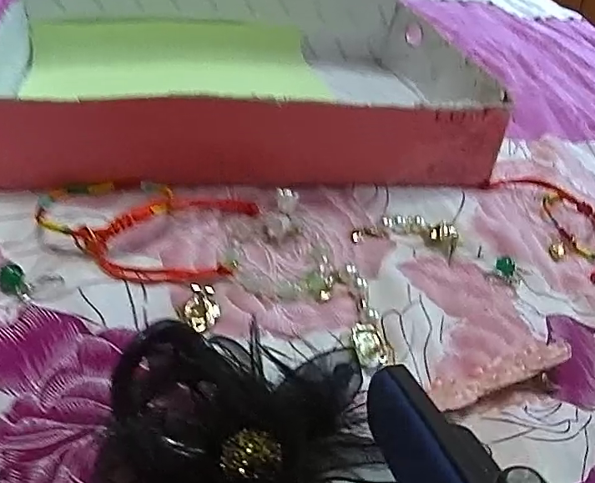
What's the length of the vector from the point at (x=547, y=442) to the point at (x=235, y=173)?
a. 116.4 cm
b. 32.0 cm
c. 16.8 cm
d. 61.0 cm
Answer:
c
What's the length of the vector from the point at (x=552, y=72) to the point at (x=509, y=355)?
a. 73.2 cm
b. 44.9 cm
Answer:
b
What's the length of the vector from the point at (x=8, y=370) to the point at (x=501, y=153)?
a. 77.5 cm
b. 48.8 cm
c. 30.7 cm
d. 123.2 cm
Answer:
c
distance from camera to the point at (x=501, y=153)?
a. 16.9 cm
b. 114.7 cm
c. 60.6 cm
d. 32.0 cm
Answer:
d
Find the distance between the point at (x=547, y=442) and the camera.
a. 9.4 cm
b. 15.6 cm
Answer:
b
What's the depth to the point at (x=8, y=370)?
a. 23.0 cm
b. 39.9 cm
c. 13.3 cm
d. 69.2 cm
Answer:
c
